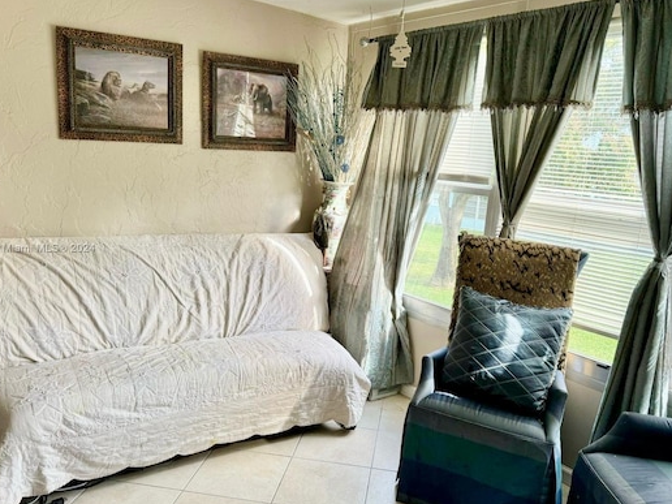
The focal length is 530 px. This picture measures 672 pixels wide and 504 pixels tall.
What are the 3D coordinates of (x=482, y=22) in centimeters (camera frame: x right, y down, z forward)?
(74, -116, 268)

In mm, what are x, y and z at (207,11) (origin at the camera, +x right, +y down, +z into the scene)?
(-725, -1364, 3012)

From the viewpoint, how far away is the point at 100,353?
2495 mm

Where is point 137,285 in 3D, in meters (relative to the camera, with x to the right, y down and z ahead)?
(-1.02, 0.17, 2.75)

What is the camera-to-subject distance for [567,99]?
232 centimetres

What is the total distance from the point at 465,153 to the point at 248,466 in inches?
78.9

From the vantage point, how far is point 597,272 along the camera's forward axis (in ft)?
8.12

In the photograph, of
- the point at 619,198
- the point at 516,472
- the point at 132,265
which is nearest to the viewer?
the point at 516,472

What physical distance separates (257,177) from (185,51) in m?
0.83

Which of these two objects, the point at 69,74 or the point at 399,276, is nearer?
the point at 69,74

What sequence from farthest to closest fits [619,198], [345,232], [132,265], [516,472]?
[345,232], [132,265], [619,198], [516,472]

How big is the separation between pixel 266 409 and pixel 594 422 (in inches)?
59.0

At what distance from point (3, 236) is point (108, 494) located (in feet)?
4.40

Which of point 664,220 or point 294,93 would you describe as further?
point 294,93

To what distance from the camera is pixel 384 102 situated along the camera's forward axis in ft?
10.5

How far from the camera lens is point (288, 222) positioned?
357cm

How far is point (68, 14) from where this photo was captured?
263cm

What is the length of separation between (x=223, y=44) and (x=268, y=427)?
2156 mm

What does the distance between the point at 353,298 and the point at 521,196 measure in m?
1.15

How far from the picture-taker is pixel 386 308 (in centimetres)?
320

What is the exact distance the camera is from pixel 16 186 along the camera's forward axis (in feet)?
8.64

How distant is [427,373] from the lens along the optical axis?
7.84 ft

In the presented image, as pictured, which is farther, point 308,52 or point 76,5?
point 308,52
